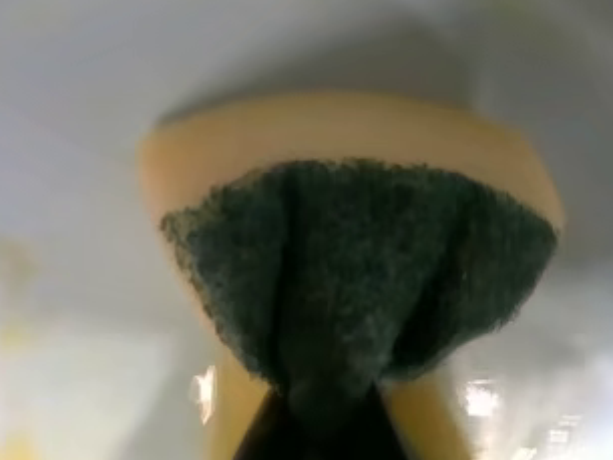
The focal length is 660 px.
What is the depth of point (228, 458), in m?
0.116
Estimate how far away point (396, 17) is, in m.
0.102
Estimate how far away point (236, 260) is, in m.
0.079
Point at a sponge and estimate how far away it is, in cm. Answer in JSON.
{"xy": [356, 211], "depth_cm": 7.6}
